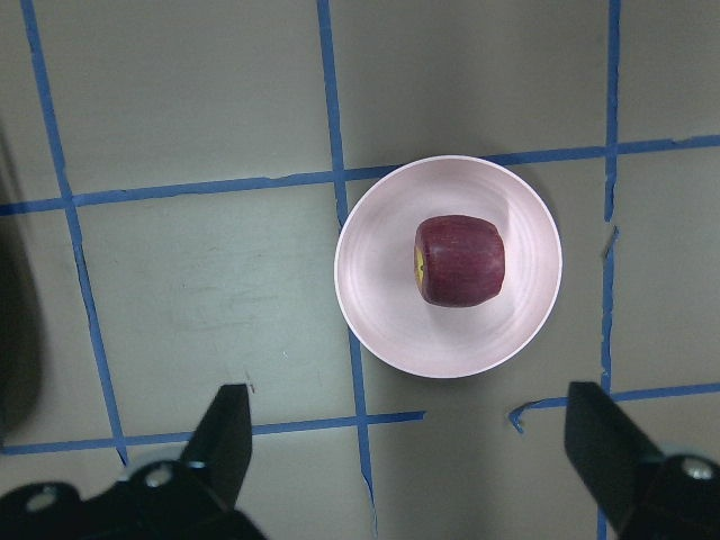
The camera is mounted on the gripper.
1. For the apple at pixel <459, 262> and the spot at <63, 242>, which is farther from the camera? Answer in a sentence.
Looking at the apple at pixel <459, 262> and the spot at <63, 242>, the one further back is the spot at <63, 242>.
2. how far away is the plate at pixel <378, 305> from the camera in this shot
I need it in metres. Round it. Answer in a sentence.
Looking through the camera, the plate at pixel <378, 305> is about 0.48 m away.
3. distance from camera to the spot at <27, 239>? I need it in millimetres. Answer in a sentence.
Relative to the camera, the spot at <27, 239> sits at a depth of 470 mm.
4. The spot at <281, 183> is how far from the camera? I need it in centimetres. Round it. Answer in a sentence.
The camera sees the spot at <281, 183> at a depth of 46 cm.
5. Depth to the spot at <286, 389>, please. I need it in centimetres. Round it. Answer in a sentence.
The spot at <286, 389> lies at roughly 51 cm from the camera.
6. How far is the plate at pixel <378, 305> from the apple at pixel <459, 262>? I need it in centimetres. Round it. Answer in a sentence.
The distance of the plate at pixel <378, 305> from the apple at pixel <459, 262> is about 11 cm.
